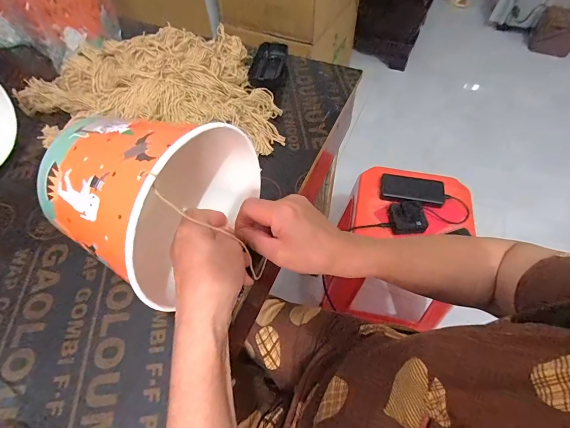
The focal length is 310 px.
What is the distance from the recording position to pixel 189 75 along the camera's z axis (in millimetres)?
433

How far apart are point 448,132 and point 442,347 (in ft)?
7.68

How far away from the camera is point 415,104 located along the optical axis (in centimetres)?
209.0

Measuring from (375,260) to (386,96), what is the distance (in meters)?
1.91

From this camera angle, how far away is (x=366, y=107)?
1943mm

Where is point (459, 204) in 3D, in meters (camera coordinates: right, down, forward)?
(0.447, -0.025, 0.787)

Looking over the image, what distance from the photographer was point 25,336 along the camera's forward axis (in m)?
0.30

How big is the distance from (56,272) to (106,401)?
0.15 m

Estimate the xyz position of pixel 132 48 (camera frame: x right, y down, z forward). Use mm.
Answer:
(-241, -260, 484)

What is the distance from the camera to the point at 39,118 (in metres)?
0.49

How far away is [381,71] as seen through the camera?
1.90 meters

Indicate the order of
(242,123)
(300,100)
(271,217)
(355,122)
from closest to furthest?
(271,217) < (242,123) < (300,100) < (355,122)

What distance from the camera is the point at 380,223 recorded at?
76.6 centimetres

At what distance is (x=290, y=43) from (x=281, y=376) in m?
1.27

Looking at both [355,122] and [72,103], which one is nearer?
[72,103]

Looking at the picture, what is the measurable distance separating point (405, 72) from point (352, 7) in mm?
652

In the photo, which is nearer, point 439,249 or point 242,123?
point 439,249

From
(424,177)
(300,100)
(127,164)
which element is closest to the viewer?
(127,164)

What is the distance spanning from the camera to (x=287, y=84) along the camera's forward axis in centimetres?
51.3

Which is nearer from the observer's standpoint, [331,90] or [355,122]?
[331,90]

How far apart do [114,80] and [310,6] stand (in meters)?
1.10

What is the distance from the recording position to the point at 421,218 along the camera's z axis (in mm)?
746

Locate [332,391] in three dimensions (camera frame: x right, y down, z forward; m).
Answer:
(0.056, 0.210, 0.363)
